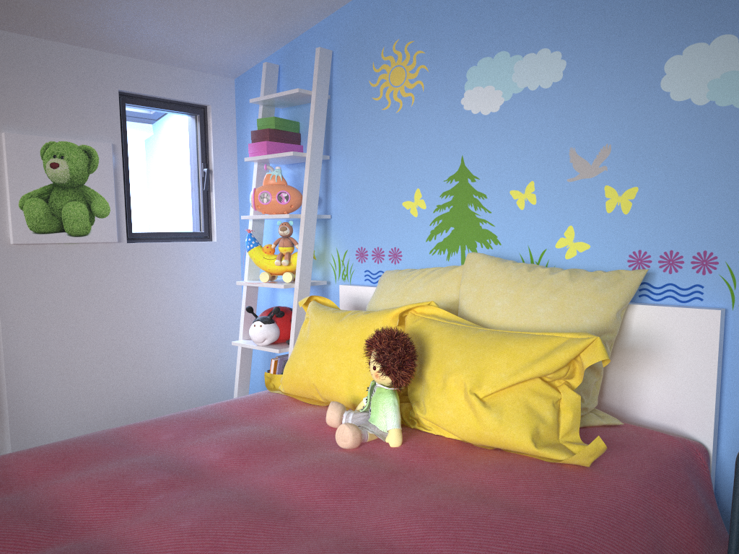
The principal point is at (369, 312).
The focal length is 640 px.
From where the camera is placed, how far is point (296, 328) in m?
2.83

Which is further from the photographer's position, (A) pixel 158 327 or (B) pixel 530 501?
(A) pixel 158 327

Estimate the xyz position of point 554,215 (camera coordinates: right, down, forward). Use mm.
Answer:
(654, -342, 2257)

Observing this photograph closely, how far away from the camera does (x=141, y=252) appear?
119 inches

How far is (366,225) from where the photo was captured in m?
2.84

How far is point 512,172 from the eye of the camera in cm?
235

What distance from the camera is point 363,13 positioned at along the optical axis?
8.97 feet

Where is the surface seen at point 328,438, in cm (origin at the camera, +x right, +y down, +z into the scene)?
(-12, 36, 182)

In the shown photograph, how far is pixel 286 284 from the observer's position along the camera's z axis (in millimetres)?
2802

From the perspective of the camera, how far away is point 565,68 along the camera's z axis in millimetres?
2179

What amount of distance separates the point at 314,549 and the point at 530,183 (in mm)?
1600

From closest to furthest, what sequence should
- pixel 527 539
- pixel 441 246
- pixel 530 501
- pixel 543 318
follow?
pixel 527 539, pixel 530 501, pixel 543 318, pixel 441 246

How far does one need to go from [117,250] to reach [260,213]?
26.8 inches

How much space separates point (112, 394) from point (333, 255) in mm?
1217

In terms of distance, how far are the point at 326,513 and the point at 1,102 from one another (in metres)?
2.21

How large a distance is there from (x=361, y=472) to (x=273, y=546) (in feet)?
1.21

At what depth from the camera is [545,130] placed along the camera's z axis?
2249mm

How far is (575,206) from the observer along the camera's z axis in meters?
2.20

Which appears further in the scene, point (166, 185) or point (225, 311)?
point (225, 311)

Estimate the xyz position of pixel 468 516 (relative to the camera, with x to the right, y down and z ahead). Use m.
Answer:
(0.20, 0.42, 1.30)

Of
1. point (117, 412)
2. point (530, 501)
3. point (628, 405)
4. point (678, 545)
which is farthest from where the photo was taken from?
point (117, 412)

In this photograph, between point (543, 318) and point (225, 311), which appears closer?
point (543, 318)

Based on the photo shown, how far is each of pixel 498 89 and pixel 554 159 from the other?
0.36m
